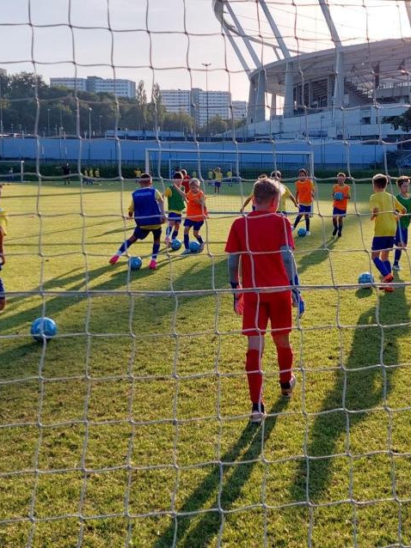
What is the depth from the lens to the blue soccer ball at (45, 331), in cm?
537.3
